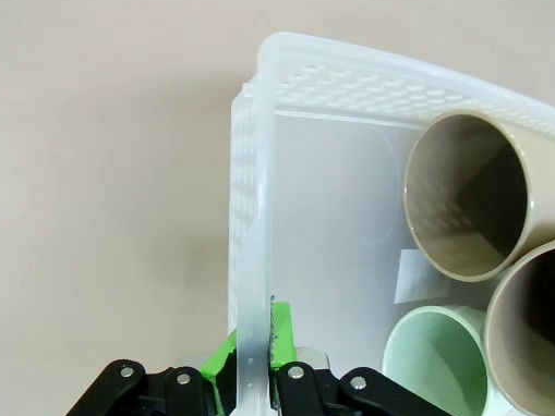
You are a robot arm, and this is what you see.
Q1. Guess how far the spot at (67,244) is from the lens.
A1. ~27.0 cm

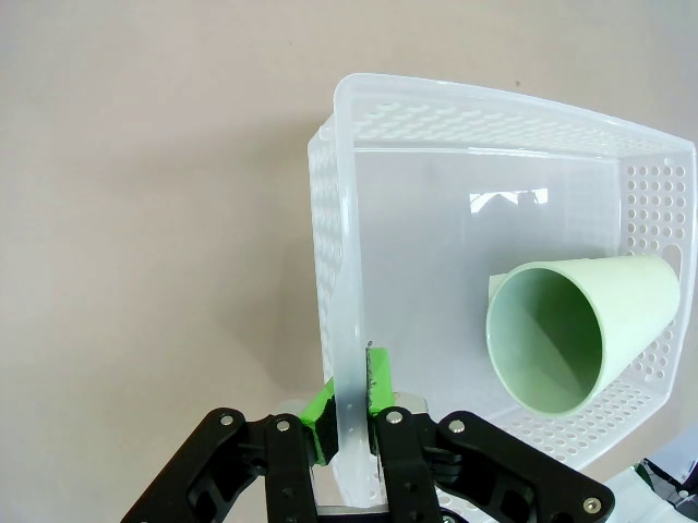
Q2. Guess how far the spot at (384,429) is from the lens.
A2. ~10.2 cm

